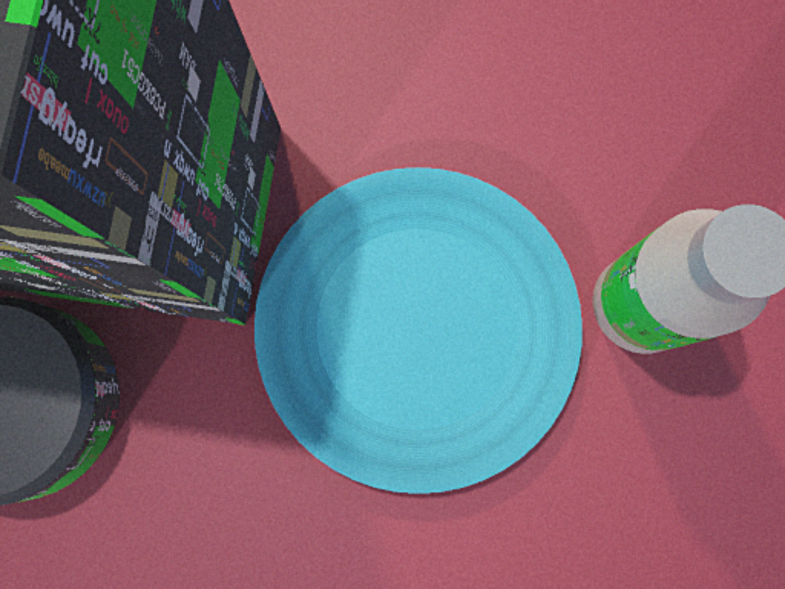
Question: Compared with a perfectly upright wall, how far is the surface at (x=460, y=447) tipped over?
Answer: 69 degrees

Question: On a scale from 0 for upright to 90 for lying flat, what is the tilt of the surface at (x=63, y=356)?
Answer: 89 degrees

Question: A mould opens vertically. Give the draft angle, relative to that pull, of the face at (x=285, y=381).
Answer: 66 degrees

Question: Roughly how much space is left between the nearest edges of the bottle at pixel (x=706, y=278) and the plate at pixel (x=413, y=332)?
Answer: 8 mm

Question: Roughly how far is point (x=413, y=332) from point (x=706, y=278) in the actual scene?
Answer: 135 mm

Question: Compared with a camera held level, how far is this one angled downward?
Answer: 80 degrees

